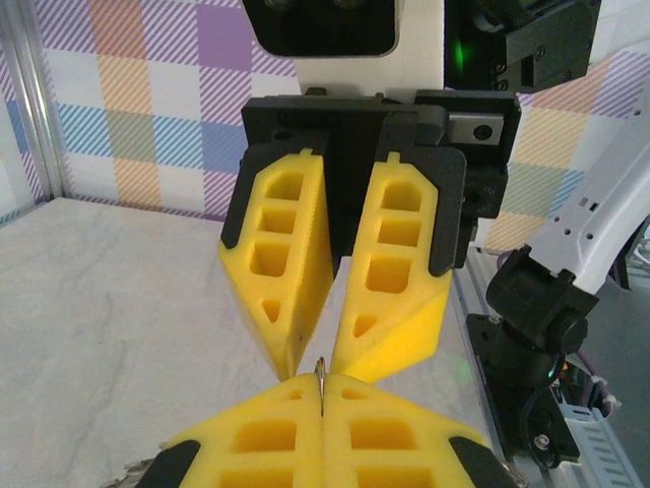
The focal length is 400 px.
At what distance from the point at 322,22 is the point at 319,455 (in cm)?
10.9

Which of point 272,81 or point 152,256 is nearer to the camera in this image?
point 152,256

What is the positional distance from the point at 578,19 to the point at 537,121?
485 millimetres

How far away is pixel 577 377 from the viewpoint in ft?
1.50

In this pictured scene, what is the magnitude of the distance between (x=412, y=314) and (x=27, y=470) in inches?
14.75

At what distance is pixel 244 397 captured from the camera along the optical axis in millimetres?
396

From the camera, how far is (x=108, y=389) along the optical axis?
1.269 ft

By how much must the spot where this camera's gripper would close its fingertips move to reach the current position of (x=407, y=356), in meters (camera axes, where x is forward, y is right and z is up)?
(0.011, 0.022, 0.006)

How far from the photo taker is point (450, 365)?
0.46m

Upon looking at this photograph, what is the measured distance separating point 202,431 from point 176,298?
0.48m

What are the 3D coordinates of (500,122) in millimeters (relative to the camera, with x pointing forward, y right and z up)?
(128, 58, 40)

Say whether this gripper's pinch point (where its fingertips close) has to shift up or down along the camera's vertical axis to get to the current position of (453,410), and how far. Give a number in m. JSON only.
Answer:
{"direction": "down", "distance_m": 0.134}

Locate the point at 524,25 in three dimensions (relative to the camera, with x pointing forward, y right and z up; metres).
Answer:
(0.181, 0.094, 0.100)

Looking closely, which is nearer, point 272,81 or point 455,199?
point 455,199

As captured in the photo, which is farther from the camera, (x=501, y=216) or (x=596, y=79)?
(x=501, y=216)

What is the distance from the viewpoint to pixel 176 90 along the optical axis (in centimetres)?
66.8

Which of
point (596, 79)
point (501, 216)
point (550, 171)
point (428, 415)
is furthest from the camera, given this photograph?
point (501, 216)

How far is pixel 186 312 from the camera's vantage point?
19.56 inches

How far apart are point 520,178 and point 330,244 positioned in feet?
2.01

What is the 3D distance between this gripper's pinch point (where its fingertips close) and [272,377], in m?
0.35

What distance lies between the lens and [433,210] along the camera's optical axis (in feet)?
0.35

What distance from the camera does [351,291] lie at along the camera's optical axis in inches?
3.91

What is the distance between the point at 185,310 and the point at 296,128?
41.7 cm

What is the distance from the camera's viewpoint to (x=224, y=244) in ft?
0.37

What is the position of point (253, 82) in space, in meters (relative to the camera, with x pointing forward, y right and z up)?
(0.647, -0.107, 0.264)

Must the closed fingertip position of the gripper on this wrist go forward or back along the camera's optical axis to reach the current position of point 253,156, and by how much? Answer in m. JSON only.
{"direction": "forward", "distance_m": 0.032}

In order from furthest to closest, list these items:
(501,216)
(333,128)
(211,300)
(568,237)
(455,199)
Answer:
(501,216)
(211,300)
(568,237)
(333,128)
(455,199)
